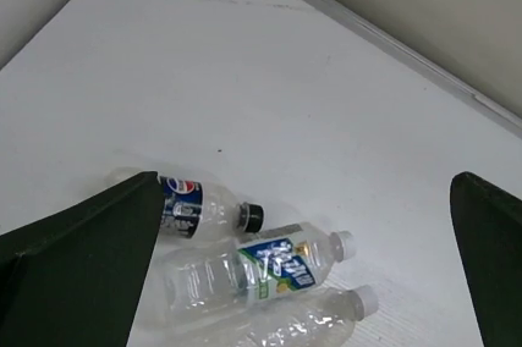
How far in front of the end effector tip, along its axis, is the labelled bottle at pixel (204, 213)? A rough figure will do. Approx. 14 cm
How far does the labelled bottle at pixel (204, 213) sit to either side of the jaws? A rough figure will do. Left: 11 cm
